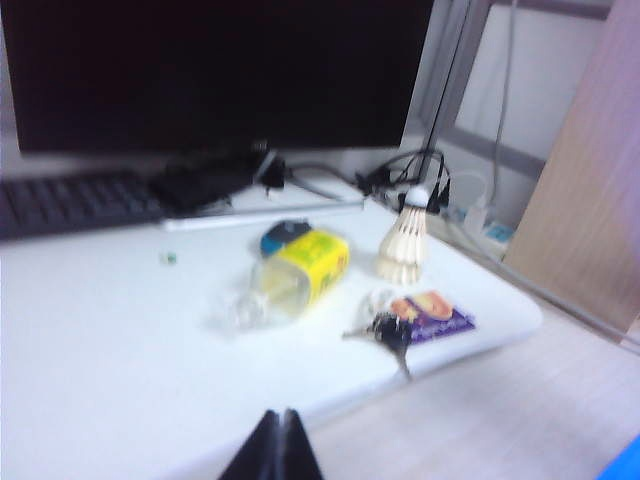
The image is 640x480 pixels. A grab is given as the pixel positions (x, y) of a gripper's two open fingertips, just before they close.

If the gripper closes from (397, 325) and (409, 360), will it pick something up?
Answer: Yes

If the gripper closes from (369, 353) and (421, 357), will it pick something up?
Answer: No

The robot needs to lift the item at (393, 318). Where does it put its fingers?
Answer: [[354, 324], [424, 349]]

